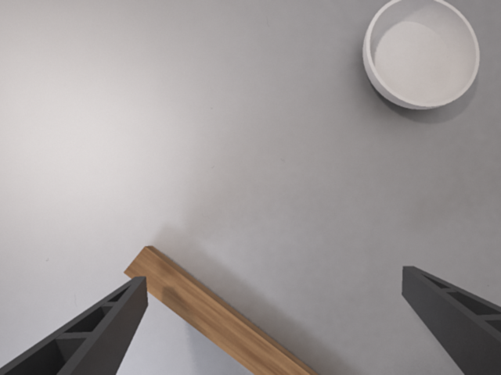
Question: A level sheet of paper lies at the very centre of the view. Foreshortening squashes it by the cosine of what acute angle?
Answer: 9°

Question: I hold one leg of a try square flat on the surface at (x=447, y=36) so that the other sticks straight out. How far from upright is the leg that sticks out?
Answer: 59°

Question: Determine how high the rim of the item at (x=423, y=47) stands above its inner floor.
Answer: 1.5 centimeters

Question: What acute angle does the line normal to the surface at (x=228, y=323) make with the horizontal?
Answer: 90°

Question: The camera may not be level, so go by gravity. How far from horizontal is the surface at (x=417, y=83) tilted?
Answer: 0°

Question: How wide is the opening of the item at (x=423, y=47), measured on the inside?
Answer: 5.9 centimeters

